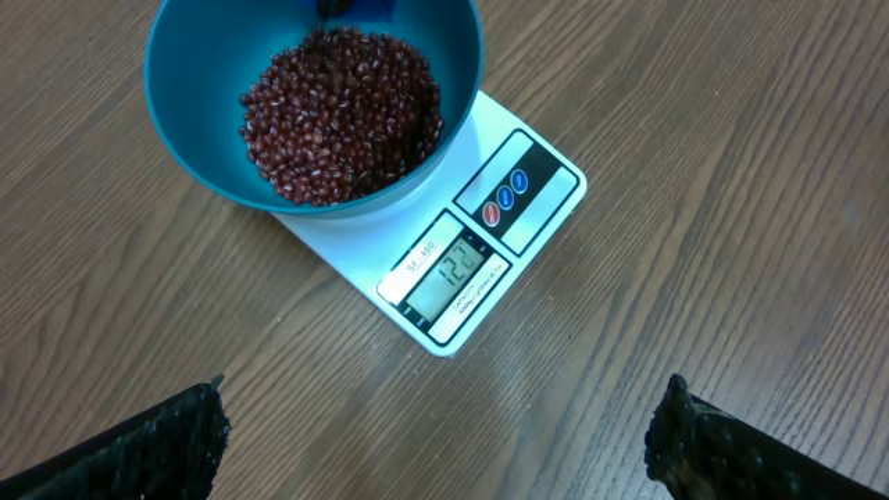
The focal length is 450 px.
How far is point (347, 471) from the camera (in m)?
0.271
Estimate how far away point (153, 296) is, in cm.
29.7
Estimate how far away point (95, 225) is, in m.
0.309
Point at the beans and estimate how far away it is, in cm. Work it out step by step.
Location: (341, 118)
Edge pixels: (257, 167), (427, 61)
Size in pixels = √((427 − 257)² + (167 − 61)²) = 200 px
Actual size ≈ 12.1 cm
Depth = focal length × actual size ÷ size in pixels = 450 × 12.1 ÷ 200 = 27.2 cm
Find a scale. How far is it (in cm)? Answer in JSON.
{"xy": [416, 228], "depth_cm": 28.3}
